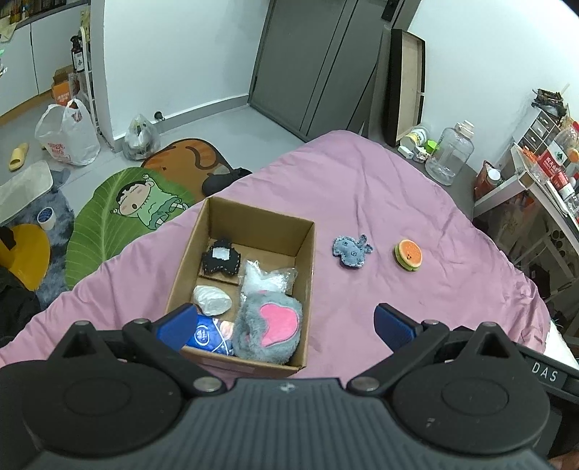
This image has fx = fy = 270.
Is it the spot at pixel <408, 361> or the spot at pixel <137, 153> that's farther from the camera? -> the spot at pixel <137, 153>
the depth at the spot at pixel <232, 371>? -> 31.5 centimetres
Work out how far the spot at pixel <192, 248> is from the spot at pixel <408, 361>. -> 30.0 centimetres
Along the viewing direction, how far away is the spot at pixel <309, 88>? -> 130.5 centimetres
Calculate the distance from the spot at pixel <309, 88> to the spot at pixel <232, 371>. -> 142.6 centimetres
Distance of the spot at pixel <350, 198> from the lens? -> 56.1 centimetres
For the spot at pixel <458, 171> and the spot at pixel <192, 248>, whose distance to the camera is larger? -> the spot at pixel <458, 171>
